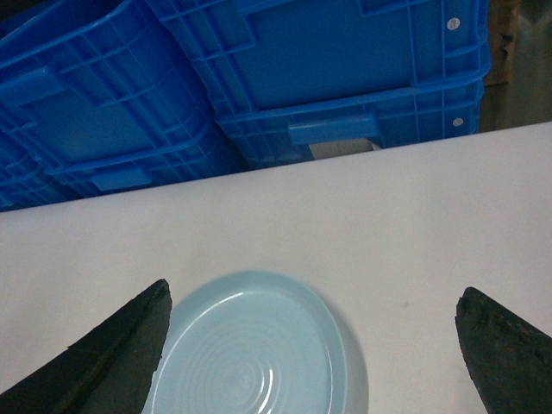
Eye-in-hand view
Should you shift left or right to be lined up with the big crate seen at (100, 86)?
left

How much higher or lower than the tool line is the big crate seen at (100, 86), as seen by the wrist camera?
up by 1 millimeter

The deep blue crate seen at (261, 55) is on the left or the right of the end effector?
left

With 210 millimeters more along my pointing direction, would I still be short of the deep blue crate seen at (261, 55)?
yes

